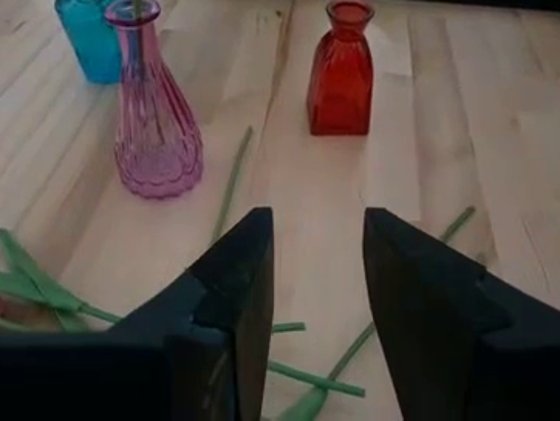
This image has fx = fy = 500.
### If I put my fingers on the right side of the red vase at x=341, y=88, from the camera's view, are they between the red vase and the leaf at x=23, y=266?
no

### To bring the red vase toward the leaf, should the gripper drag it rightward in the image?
no

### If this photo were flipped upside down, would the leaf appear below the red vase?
no

